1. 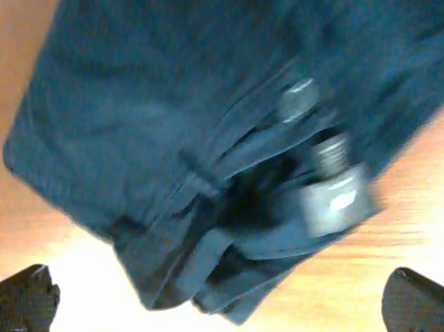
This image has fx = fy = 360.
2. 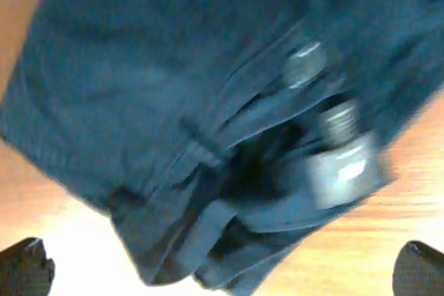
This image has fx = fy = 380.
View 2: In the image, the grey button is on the right.
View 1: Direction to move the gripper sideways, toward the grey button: right.
